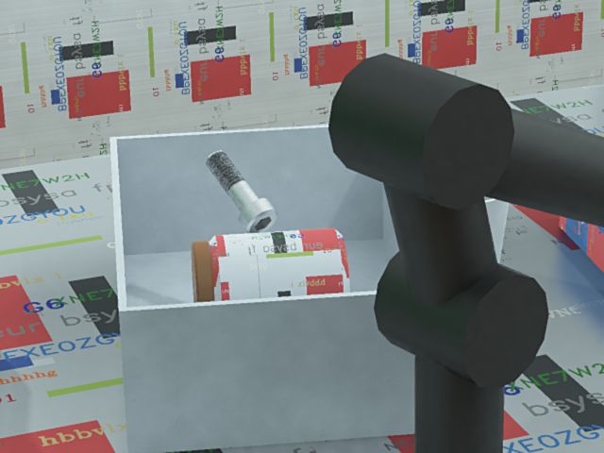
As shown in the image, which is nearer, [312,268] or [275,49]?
[312,268]

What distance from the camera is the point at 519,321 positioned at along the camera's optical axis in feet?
3.794

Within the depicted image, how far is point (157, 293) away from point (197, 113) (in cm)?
61.6

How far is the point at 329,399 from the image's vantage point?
1.349m

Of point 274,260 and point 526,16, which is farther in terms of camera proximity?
point 526,16

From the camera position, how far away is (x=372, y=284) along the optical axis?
1.618 metres

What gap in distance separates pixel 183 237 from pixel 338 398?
1.270 feet

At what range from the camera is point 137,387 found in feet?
4.353

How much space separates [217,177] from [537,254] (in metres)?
0.331

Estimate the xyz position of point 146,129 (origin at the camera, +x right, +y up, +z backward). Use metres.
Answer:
(-0.189, 0.118, -2.177)

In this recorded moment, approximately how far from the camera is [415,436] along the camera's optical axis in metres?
1.215

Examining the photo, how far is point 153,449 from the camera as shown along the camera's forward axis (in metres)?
1.348

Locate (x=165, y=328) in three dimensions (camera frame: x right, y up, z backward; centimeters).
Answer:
(-10.0, -7.5, -131.1)

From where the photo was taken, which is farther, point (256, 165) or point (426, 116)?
point (256, 165)

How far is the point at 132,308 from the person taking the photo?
4.284 ft

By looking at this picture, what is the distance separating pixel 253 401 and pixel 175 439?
0.066 meters

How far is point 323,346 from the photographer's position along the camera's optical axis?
1332 mm
